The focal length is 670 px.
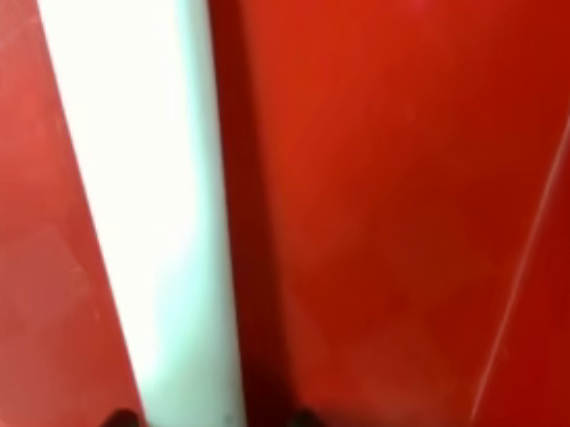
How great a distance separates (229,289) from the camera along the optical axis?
0.298ft

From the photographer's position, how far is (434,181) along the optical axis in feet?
0.312

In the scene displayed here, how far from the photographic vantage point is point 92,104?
0.283 feet

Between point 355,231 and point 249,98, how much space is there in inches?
0.94

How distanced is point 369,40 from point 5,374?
7.4cm

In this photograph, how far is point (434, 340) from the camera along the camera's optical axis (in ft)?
0.323

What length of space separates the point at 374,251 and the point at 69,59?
0.049m

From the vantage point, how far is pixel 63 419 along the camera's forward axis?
102 mm

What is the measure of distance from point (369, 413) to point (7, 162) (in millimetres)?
65

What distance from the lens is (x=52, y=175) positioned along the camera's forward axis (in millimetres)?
96

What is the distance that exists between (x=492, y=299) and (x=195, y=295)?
41 mm

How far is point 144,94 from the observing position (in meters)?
0.084

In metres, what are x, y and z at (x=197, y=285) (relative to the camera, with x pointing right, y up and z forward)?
(-0.012, -0.009, 0.088)

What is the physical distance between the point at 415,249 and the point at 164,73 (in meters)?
0.042

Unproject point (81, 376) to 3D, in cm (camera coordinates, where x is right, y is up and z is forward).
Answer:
(-3.1, -2.5, 10.1)

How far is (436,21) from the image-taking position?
0.301 feet

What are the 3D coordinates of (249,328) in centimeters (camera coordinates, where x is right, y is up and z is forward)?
(-0.5, -1.7, 9.8)

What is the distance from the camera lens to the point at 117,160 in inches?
3.41
